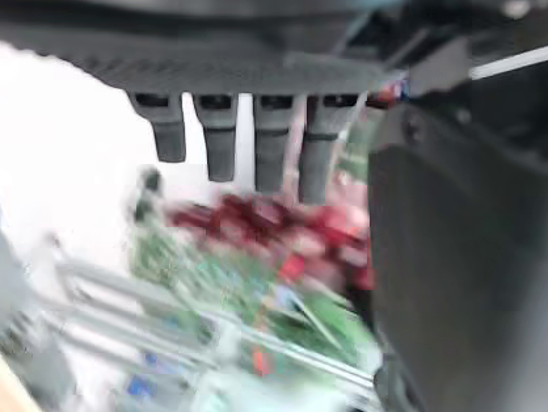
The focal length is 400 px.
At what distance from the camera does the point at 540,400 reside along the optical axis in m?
0.068

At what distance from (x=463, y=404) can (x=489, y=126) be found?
0.050 metres

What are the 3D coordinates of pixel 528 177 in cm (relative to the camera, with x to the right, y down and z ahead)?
(3.2, -0.3, 5.3)

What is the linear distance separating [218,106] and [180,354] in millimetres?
1204

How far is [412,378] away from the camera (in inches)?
3.35

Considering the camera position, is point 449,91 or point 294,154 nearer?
point 449,91

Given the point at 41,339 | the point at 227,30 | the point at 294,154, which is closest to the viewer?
the point at 227,30

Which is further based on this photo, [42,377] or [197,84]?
[42,377]

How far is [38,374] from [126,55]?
0.836 metres

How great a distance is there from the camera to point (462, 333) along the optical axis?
0.230ft

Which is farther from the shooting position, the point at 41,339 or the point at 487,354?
the point at 41,339

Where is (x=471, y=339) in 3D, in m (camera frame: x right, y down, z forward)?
(0.033, 0.022, 0.069)

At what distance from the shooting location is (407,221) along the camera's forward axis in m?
0.073

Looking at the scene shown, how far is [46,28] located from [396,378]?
0.094m

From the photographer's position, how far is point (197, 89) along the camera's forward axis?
0.079 metres

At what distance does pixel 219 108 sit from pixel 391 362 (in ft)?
0.247

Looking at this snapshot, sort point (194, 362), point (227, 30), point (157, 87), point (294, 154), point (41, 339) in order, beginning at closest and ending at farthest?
point (227, 30) → point (157, 87) → point (294, 154) → point (41, 339) → point (194, 362)

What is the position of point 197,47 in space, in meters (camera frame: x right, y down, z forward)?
(-0.012, -0.024, 0.062)

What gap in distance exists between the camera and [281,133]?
0.119m

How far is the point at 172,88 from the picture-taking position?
79mm

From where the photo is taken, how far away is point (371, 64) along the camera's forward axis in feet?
0.217

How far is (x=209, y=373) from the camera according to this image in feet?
3.677

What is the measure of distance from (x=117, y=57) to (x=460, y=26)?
0.051 metres
